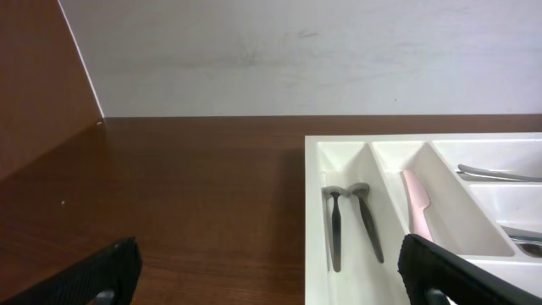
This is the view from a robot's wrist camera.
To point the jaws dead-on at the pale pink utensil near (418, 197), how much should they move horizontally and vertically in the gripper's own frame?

Right: 18.8 centimetres / down: 13.4 centimetres

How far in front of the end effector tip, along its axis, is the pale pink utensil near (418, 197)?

22.0 centimetres

